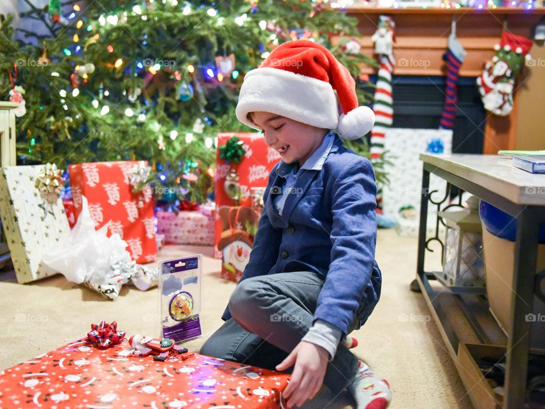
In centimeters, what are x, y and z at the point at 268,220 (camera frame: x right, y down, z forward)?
(-1, 4, 117)

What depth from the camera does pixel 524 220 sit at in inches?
29.4

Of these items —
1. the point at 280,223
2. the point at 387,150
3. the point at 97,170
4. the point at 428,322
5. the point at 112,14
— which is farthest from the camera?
the point at 387,150

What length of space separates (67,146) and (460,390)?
2.05 m

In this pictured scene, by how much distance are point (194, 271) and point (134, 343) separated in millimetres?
353

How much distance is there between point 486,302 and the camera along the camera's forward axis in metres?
1.67

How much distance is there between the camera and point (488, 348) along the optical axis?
1.13 m

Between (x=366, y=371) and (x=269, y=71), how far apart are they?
69cm

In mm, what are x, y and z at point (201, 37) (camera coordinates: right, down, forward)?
(-353, -830, 2378)

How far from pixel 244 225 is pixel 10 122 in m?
1.04

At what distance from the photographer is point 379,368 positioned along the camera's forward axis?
3.88 ft

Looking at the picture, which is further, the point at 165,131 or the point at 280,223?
the point at 165,131

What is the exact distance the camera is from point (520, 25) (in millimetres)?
3047

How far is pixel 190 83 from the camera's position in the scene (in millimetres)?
2423

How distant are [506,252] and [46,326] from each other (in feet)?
4.15

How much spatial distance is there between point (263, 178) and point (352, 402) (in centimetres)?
125

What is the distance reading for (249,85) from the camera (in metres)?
1.05

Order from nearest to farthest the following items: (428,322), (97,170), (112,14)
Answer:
1. (428,322)
2. (97,170)
3. (112,14)

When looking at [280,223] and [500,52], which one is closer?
[280,223]

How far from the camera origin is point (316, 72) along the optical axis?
1.04 metres

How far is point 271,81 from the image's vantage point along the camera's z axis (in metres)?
1.02

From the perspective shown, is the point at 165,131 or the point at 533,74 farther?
the point at 533,74

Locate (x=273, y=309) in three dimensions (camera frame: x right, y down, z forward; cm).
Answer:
(0, 21, 93)
